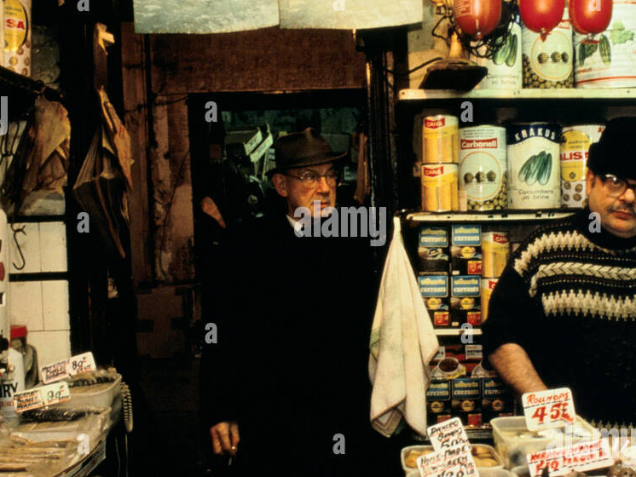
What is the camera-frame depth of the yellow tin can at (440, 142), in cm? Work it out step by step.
Edges: (440, 114), (440, 163)
Physical size across the line of sight ≈ 24.8 cm
Apparent size = 163 - 114 = 49 px
Focal length ≈ 610 px
Depth = focal length * physical size / apparent size = 610 * 24.8 / 49 = 308.7 cm
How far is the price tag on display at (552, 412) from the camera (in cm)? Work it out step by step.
Edges: (523, 413), (574, 403)
Physical size across the line of sight ≈ 17.1 cm
Apparent size = sqrt((574 - 523)^2 + (413 - 403)^2) = 52 px
Depth = focal length * physical size / apparent size = 610 * 17.1 / 52 = 200.6 cm
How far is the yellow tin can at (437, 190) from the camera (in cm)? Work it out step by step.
Edges: (439, 163), (439, 212)
Physical size across the line of sight ≈ 24.5 cm
Apparent size = 212 - 163 = 49 px
Depth = focal length * physical size / apparent size = 610 * 24.5 / 49 = 305.0 cm
